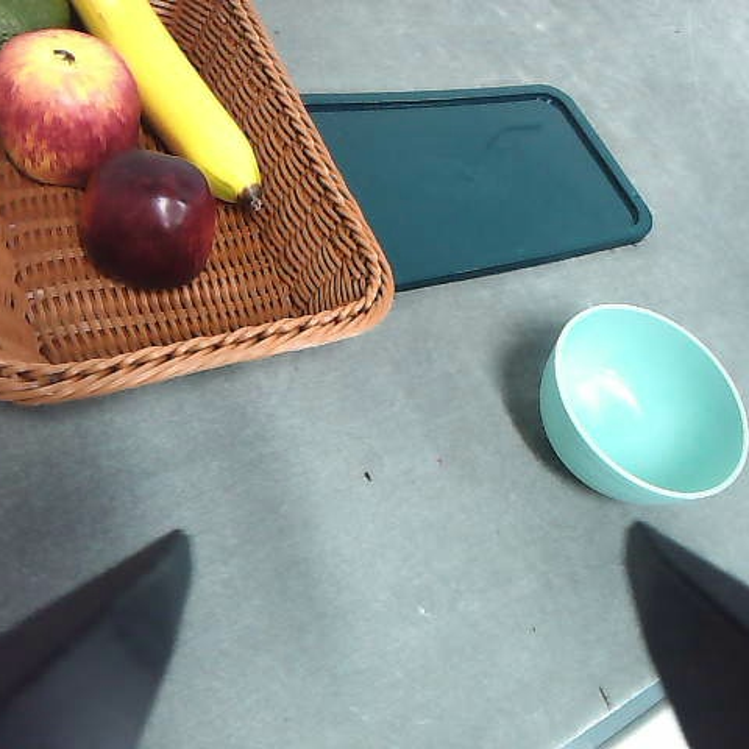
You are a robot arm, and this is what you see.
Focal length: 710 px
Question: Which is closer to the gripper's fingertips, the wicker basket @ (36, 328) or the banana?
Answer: the wicker basket

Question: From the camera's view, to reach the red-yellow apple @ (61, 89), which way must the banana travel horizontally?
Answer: left

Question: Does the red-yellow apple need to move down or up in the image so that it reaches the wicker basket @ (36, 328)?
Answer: down

